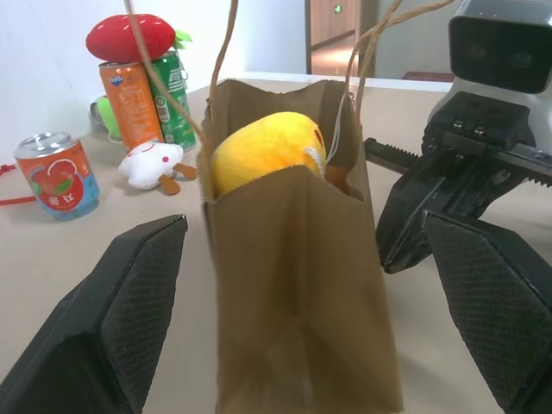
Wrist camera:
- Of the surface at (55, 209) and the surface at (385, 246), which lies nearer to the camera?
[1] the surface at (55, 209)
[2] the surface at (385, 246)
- 2
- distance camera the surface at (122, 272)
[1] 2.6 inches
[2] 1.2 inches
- 1
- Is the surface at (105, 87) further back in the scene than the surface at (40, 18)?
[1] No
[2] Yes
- 1
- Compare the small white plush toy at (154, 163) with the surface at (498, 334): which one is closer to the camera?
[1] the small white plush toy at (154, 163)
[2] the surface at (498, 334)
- 2
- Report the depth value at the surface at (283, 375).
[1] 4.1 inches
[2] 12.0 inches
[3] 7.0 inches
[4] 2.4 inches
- 3
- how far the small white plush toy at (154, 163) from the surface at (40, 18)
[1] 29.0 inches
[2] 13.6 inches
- 2
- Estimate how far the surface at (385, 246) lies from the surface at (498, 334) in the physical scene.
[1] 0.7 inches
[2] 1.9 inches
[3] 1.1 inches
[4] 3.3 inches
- 4
